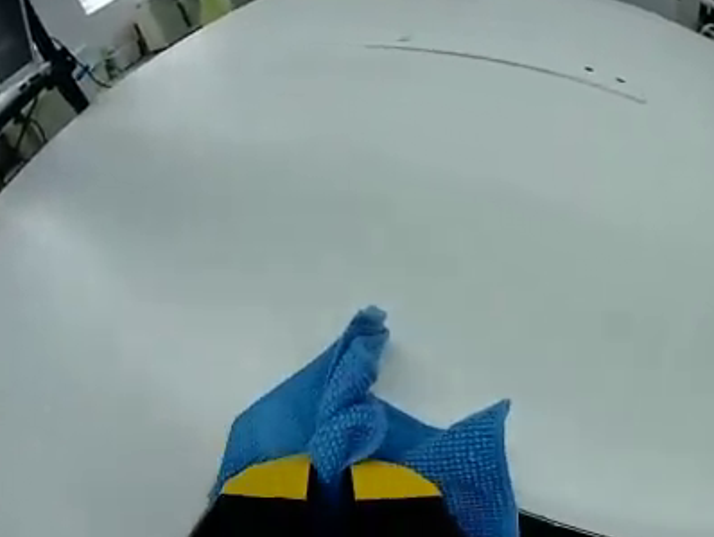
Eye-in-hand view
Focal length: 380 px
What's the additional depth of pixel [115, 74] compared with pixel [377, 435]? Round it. Around 314 centimetres.
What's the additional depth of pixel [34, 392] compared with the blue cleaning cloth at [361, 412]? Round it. Around 6 centimetres.
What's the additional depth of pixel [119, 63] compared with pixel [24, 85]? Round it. Around 285 centimetres.
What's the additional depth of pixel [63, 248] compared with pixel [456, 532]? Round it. Around 18 centimetres.
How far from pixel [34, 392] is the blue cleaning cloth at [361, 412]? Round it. Around 21 centimetres.
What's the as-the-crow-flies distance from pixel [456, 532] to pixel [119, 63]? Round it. Around 483 centimetres.
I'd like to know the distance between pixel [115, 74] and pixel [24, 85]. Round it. Around 404 centimetres.
